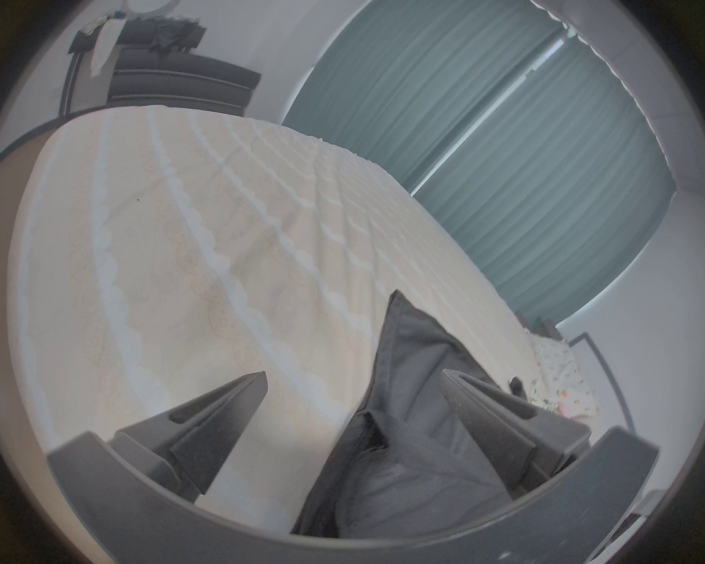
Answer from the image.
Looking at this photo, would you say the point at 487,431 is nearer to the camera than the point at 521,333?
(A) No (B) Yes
(B)
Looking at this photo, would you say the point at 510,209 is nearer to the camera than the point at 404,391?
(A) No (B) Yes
(A)
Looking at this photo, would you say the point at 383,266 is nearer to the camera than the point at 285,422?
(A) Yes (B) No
(B)
